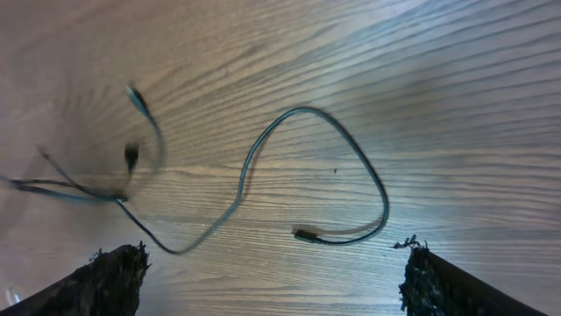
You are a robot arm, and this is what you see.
Is the point at (534,18) nearer to the point the photo was taken from than the point at (161,186)? (Y/N)
Answer: Y
I'm trying to tell which is farther from the camera, the point at (332,241) or the point at (498,71). Reply in plain English.
Answer: The point at (332,241) is the farther one.
Tell me which of the point at (358,89) and the point at (102,237) is more distant from the lens. Reply in plain English.
Answer: The point at (102,237) sits farther back.
